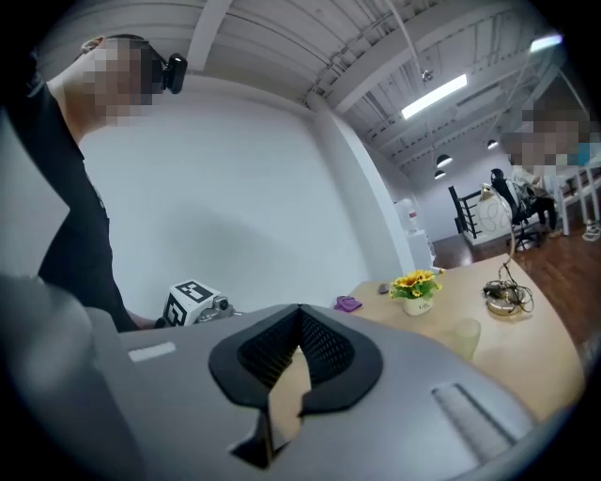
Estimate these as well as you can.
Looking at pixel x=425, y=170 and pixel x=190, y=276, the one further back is pixel x=425, y=170.
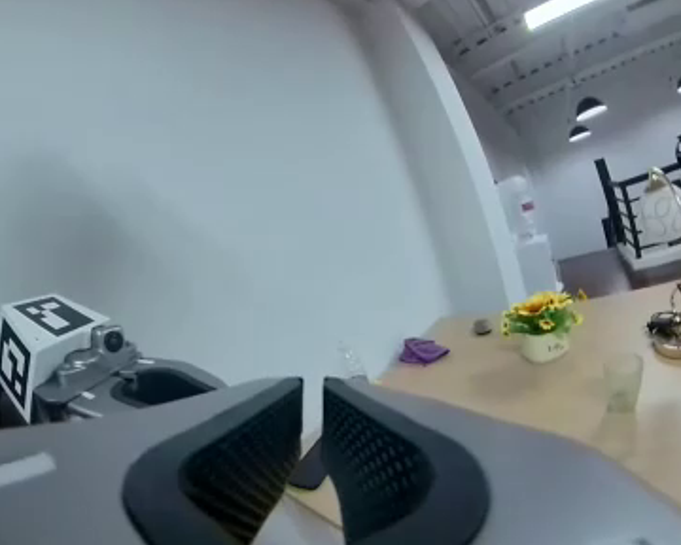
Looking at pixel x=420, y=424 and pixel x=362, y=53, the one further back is pixel x=362, y=53.
